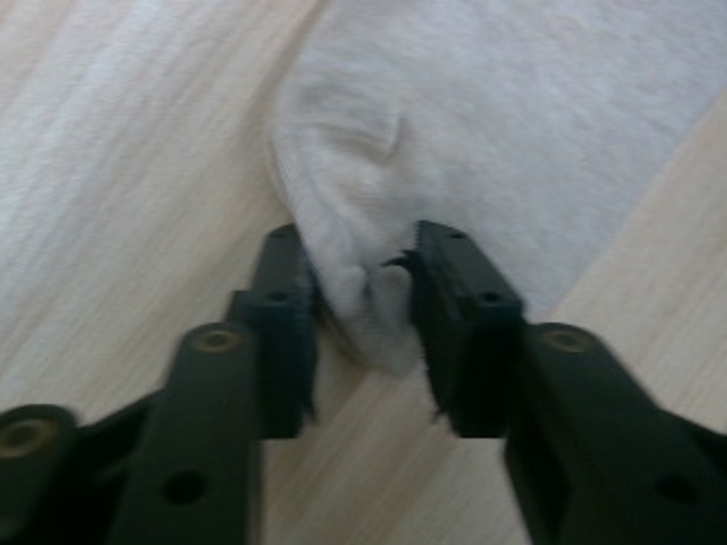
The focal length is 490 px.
At what distance from the camera does point (666, 225) appear? Tell me briefly.
=> Depth: 12.5 cm.
Say the depth of the sock at (485, 103). Tell me briefly.
=> Approximately 10.0 cm.
Between the sock at (485, 103) and point (630, 378), how far is it? Tell me briefly.
=> 5.9 cm or so.
I'd like to know which is nearer the camera: point (705, 205) or point (69, 137). Answer in a sentence.
=> It's point (69, 137).
